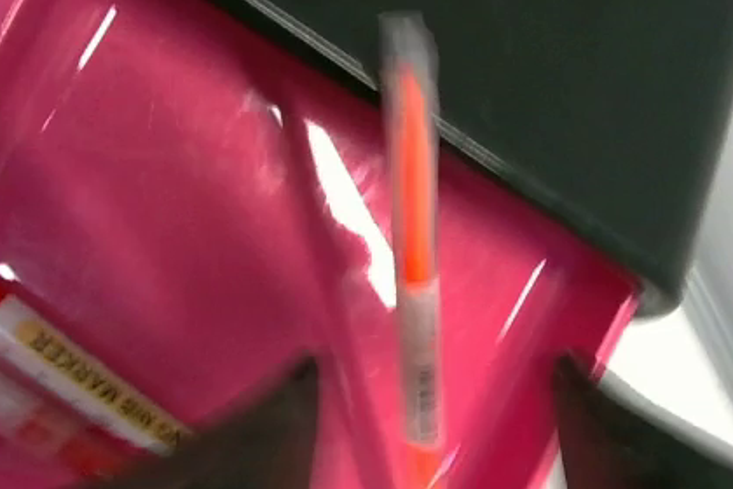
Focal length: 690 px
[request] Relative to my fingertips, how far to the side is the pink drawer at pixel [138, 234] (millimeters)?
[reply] left by 73
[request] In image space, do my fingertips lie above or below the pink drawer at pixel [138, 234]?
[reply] below
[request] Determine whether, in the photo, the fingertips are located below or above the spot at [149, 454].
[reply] above
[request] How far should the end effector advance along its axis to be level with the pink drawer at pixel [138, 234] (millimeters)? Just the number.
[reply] 36
